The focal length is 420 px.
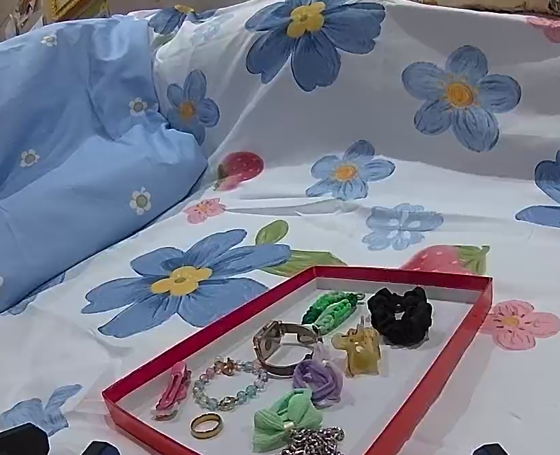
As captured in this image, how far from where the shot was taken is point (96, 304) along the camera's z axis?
531mm

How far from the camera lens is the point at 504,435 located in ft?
0.663

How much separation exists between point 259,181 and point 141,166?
23.5 cm

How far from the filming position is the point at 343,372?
11.88 inches

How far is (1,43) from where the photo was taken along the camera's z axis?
0.820 metres

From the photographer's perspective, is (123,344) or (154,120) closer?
(123,344)

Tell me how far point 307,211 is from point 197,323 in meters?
0.295

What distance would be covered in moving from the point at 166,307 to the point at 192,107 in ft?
1.802

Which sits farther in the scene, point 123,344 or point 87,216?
point 87,216

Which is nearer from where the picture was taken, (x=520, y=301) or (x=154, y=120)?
(x=520, y=301)

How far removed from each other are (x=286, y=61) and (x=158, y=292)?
1.543 feet

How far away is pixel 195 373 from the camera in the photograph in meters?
0.340

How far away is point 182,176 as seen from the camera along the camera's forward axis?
0.848 meters

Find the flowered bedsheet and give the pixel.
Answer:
(489, 198)

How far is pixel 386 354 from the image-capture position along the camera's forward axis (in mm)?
314

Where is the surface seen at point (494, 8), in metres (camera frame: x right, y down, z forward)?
(0.336, -0.382, 0.560)

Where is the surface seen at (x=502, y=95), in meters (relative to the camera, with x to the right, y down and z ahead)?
(0.331, -0.221, 0.562)

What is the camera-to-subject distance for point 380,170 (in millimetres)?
663
